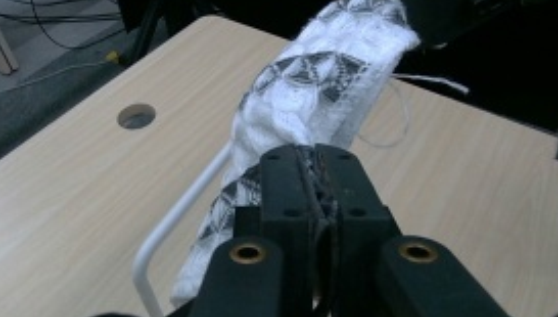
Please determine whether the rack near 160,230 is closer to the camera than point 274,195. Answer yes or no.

no

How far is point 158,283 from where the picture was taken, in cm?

Around 41.3 centimetres.

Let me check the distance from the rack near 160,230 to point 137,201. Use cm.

Around 26.4 centimetres.

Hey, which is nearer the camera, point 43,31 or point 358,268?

It's point 358,268.

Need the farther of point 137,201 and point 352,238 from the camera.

My answer is point 137,201.

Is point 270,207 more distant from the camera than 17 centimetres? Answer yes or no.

no

